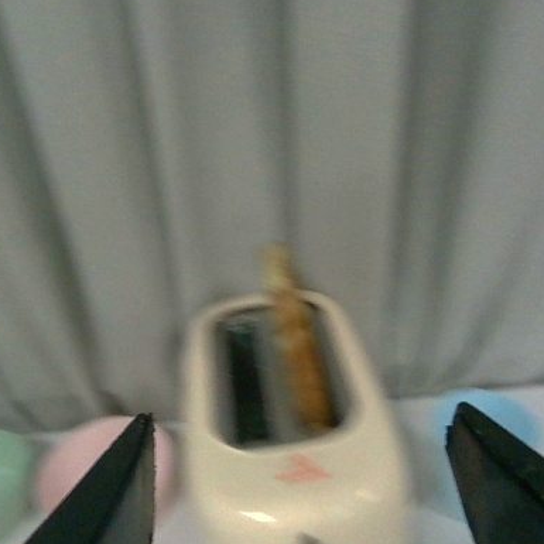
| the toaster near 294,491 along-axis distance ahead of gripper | 131 mm. |
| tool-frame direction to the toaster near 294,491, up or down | Down. |
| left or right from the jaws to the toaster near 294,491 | Right. |
